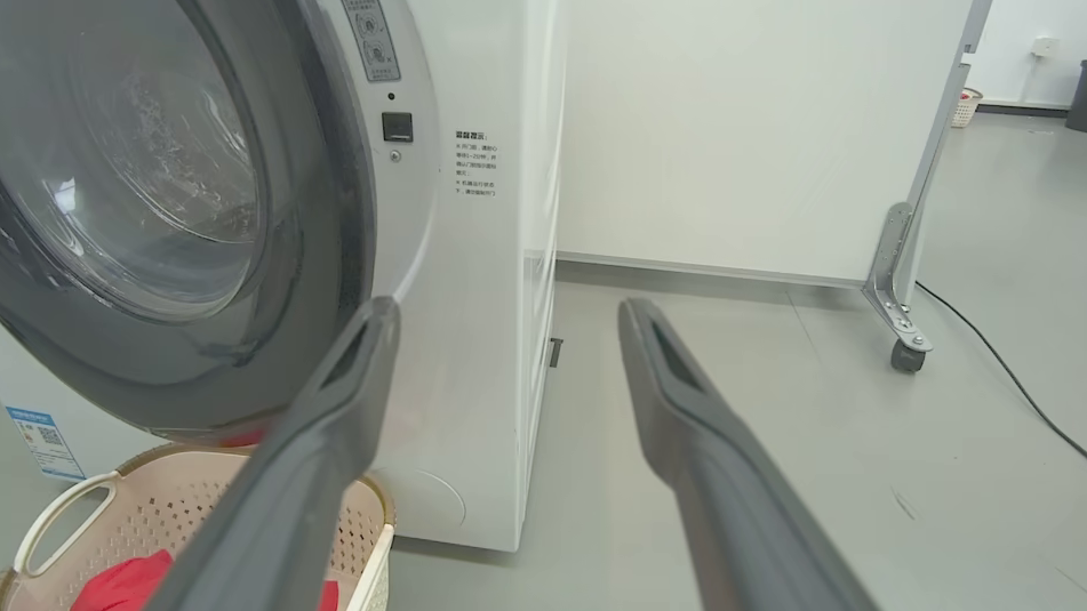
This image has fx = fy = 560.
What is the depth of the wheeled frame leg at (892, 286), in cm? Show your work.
Real size ≈ 23.7 cm
Edges: (884, 224), (904, 371)
Size in pixels = √((904 - 884)² + (371 - 224)²) = 148 px
Depth = focal length · real size / size in pixels = 560 · 23.7 / 148 = 89.7 cm
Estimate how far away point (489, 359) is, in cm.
43.7
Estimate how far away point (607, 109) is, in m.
0.901
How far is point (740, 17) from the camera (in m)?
0.794
